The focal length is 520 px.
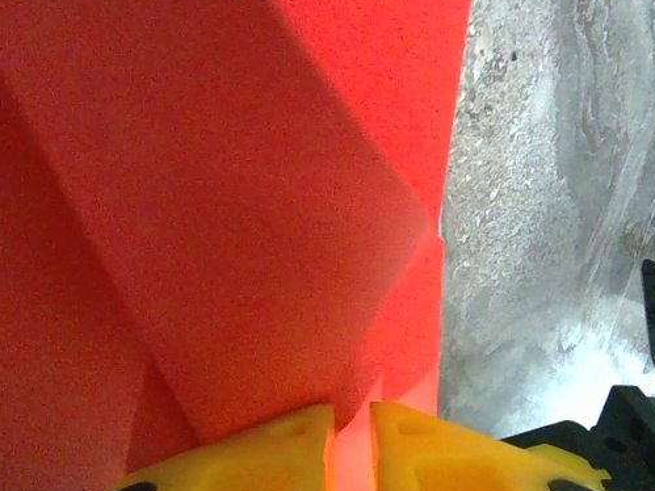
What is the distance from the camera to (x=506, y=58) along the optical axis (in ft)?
0.340

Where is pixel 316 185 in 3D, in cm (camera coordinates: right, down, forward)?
(-0.1, -0.8, 7.1)

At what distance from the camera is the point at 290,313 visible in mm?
76

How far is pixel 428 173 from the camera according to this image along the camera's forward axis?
88 millimetres

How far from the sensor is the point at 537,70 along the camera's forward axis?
0.116 metres

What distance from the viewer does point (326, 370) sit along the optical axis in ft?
0.283

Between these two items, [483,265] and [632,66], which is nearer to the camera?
[483,265]

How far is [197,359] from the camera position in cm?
6.9

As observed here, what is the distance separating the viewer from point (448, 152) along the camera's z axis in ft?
0.300

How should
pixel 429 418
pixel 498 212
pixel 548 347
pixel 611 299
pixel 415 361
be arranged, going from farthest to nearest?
1. pixel 611 299
2. pixel 548 347
3. pixel 498 212
4. pixel 415 361
5. pixel 429 418

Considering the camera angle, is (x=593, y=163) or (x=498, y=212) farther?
(x=593, y=163)

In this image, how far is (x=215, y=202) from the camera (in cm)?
6.2

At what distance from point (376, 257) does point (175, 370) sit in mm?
35

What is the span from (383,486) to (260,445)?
0.020 metres

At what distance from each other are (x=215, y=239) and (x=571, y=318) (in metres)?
0.200

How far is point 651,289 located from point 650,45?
10.1cm

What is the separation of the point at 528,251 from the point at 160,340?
0.388ft

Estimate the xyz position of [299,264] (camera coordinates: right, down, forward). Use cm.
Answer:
(-0.4, 0.3, 7.4)

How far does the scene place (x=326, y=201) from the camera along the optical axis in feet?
0.240

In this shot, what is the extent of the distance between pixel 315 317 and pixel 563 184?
4.35 inches

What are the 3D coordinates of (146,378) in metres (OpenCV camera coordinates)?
(-0.023, 0.017, 0.065)

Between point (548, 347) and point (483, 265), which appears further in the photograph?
point (548, 347)

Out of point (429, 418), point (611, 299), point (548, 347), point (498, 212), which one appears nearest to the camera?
point (429, 418)
